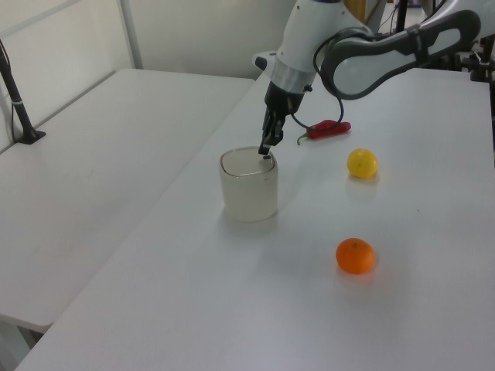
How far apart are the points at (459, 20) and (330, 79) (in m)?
0.215
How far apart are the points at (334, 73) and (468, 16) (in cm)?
22.0
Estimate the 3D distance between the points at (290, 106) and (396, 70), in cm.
22.9
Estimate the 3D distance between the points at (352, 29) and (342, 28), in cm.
1.9
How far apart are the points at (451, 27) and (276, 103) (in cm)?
34.1
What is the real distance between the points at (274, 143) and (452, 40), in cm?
38.9
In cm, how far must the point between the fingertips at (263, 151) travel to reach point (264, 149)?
2.2
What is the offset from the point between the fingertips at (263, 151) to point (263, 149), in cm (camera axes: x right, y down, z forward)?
-0.1, -0.4, -2.2
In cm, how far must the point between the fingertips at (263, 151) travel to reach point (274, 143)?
7.0
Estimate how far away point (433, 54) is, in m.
0.769
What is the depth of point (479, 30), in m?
0.754
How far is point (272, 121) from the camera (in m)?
0.974
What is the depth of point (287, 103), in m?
0.937
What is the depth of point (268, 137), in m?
0.974
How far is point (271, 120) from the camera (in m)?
0.984
